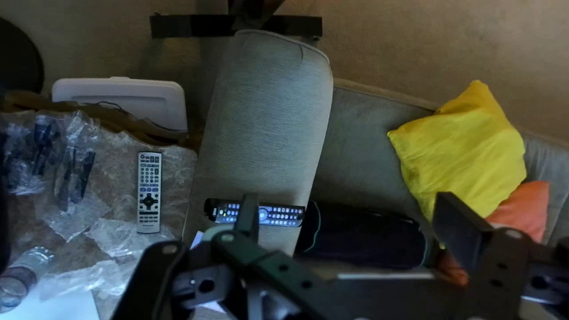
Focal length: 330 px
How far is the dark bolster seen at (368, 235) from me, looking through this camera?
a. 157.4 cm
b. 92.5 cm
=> b. 92.5 cm
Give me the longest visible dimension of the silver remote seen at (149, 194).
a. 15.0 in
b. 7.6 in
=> b. 7.6 in
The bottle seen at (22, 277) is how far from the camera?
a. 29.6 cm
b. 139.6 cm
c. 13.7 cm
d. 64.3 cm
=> d. 64.3 cm
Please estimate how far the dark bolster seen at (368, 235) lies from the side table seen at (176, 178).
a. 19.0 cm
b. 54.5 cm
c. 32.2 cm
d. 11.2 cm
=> b. 54.5 cm
